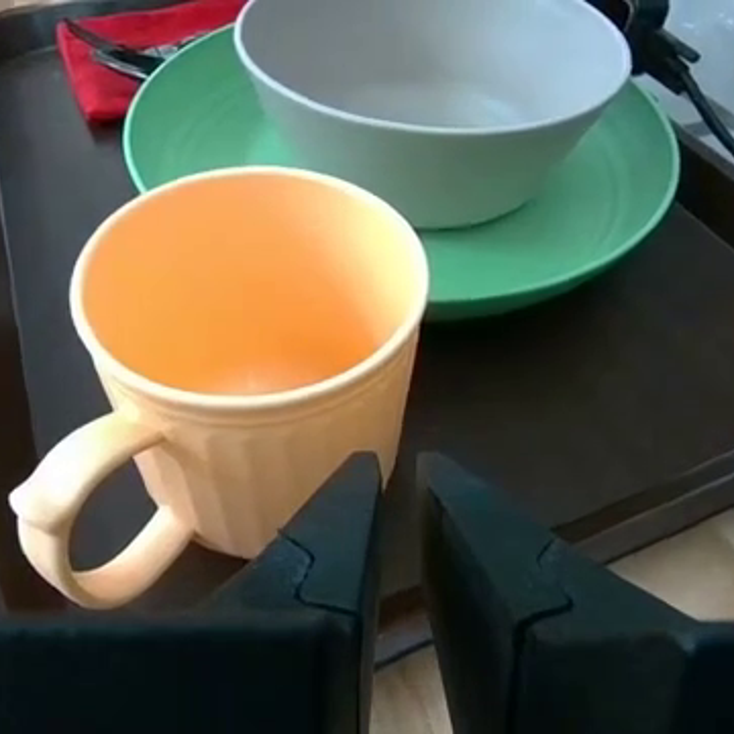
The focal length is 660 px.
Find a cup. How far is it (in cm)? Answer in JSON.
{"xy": [247, 288], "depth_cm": 21.0}
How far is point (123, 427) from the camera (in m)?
0.149
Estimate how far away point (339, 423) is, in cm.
15.3
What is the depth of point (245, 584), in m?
0.065
